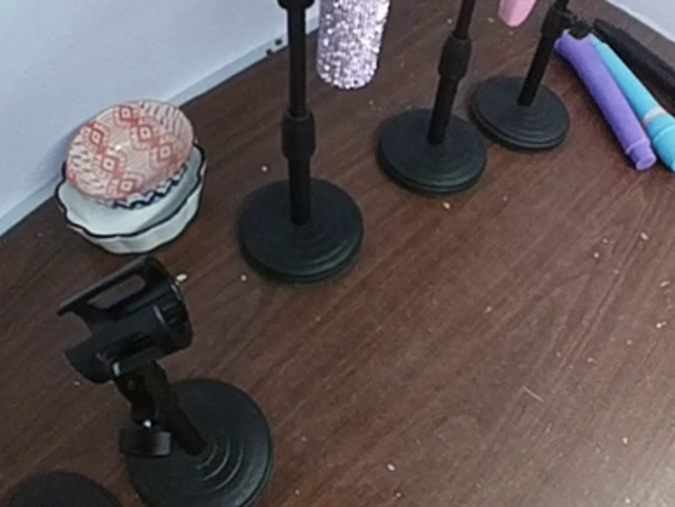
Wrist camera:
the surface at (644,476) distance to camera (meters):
0.402
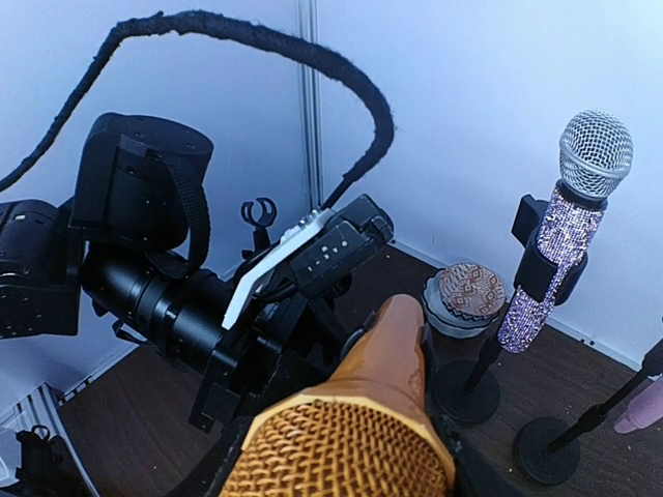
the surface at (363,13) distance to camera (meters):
0.527
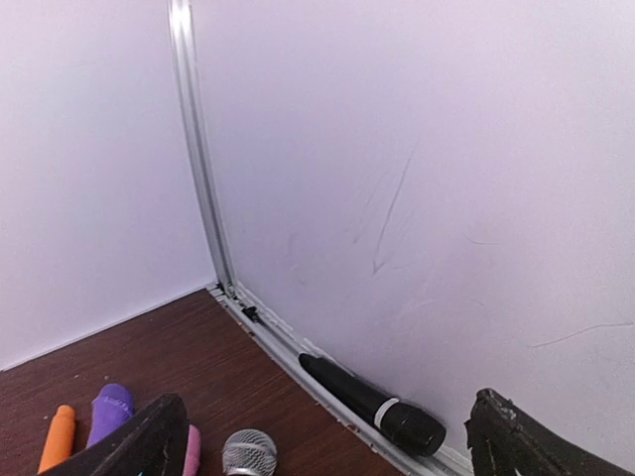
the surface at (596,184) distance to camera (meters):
0.137
